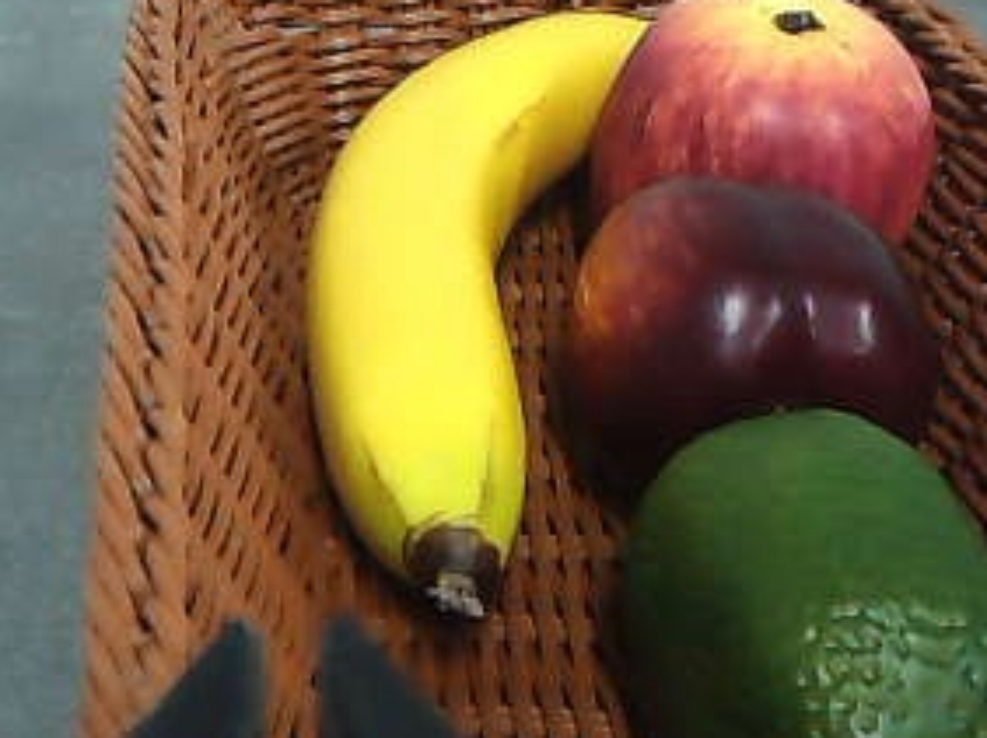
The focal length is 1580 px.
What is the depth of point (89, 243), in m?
0.394
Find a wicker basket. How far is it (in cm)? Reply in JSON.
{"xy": [201, 459], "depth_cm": 24.7}
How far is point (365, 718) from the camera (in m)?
0.103
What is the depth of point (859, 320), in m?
0.272
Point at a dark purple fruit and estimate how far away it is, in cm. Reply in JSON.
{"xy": [747, 316], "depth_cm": 27.0}
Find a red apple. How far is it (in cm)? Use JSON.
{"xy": [764, 96], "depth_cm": 31.7}
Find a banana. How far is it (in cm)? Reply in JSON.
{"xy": [425, 302], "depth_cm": 28.9}
